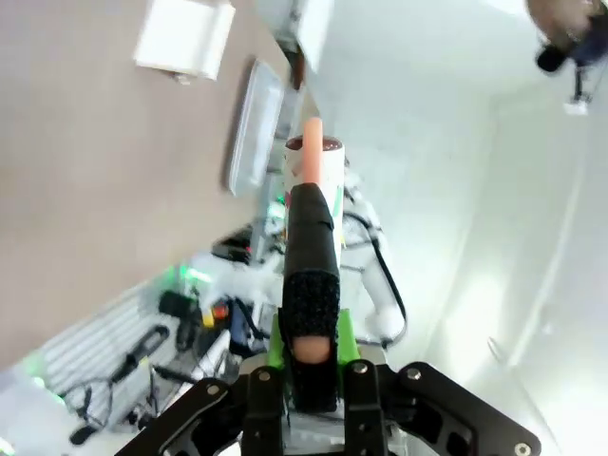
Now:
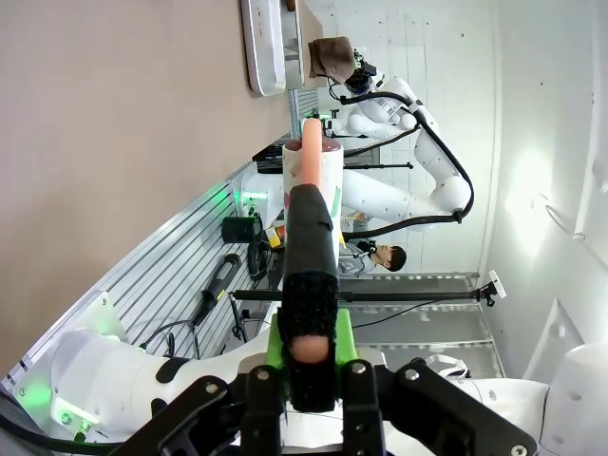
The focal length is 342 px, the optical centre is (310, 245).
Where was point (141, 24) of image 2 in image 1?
[131, 118]
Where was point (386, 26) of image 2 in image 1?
[380, 130]
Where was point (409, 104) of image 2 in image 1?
[369, 227]
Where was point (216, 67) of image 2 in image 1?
[193, 163]
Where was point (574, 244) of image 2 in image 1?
[506, 375]
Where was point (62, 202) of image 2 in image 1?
[21, 280]
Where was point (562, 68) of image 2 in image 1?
[535, 208]
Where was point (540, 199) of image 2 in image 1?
[482, 328]
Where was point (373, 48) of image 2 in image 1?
[362, 148]
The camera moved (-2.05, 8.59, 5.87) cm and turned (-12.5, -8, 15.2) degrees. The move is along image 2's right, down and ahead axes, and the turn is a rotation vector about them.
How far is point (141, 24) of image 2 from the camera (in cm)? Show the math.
Same point in image 1: (131, 118)
Lens distortion: too large to triangulate
Depth ~ 33.6 cm
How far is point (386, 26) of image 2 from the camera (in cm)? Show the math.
Same point in image 1: (380, 130)
Lens distortion: too large to triangulate
Depth ~ 327.9 cm
